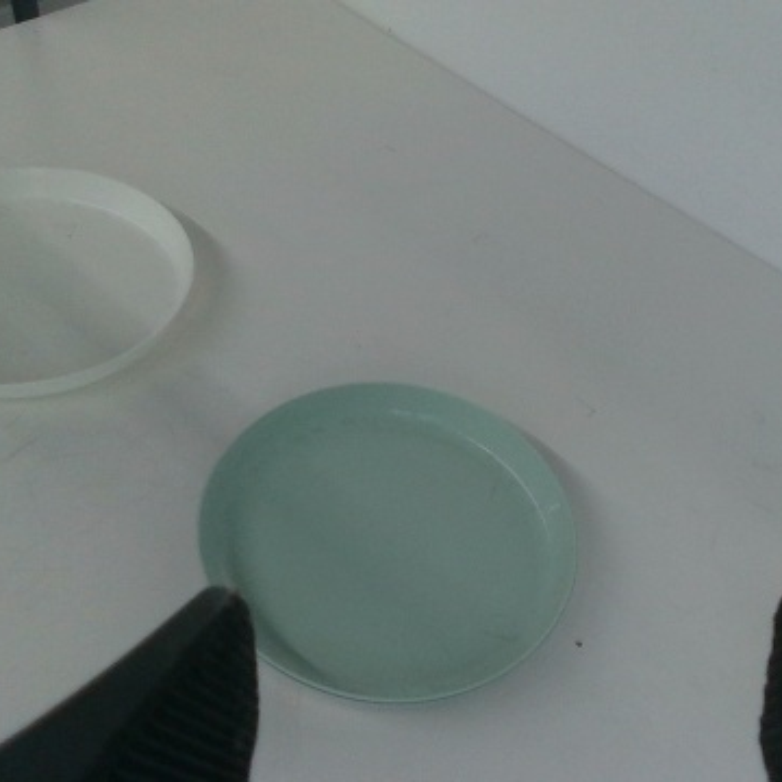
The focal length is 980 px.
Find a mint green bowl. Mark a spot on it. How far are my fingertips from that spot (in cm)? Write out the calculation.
Where the fingertips would meet: pixel (522, 651), depth: about 11.9 cm
Mint green bowl: pixel (392, 544), depth: about 49.9 cm
Forward = object depth - fingertip depth = 49.9 - 11.9 = 38.0 cm
Right of the fingertips: about -4.5 cm
Down from the fingertips: about 4.7 cm
Distance = sqrt(forward^2 + right^2 + down^2) = sqrt(38.0^2 + (-4.5)^2 + 4.7^2) = 38.6 cm
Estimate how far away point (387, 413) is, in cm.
54.8
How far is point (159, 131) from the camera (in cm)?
70.3
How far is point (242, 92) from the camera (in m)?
0.745
